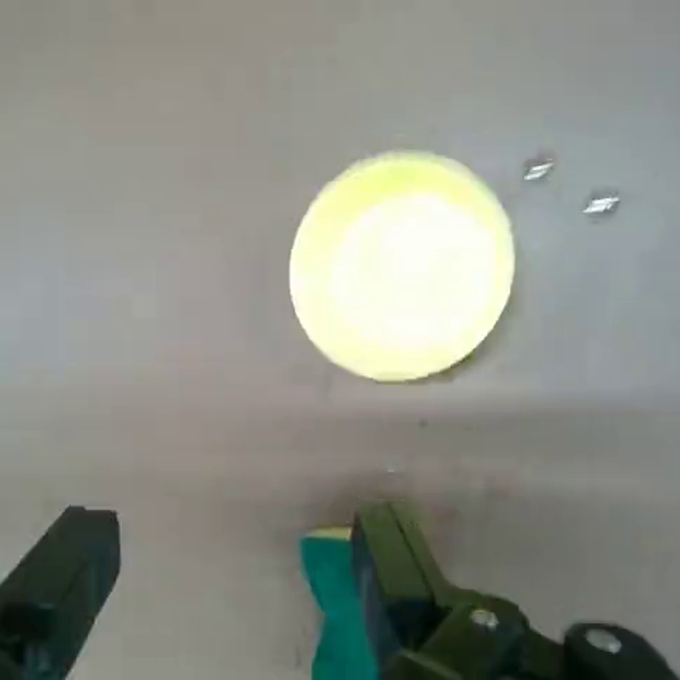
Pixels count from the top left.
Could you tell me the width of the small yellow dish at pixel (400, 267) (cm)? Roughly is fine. 12 cm
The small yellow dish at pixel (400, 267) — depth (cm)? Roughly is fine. 33 cm
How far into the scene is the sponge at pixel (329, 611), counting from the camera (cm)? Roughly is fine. 33 cm
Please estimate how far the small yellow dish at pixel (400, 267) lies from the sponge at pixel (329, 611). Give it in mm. 213 mm
